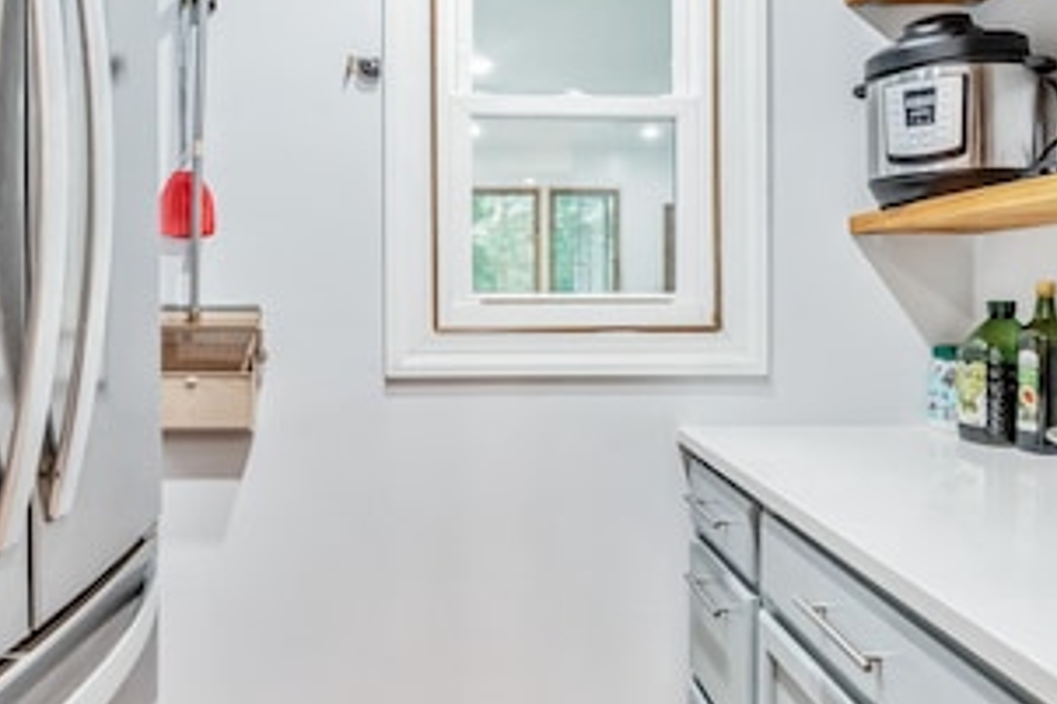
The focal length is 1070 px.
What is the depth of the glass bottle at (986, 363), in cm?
203.9
